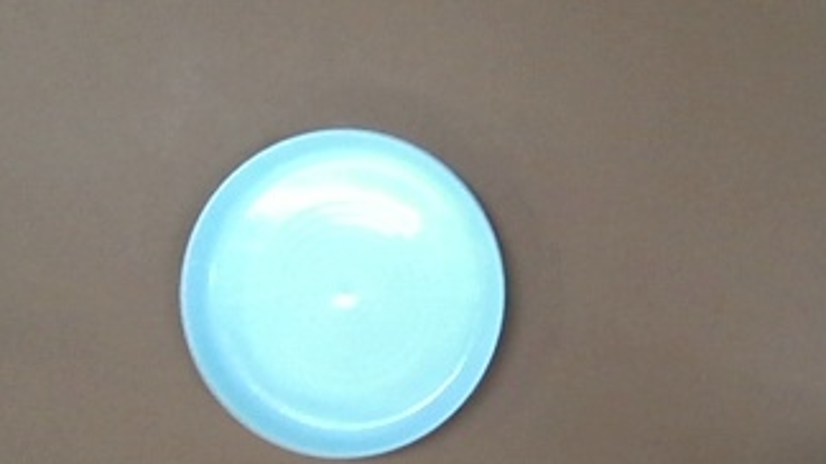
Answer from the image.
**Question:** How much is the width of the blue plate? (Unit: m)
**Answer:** 0.186 m

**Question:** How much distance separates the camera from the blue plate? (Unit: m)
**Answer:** 0.573 m

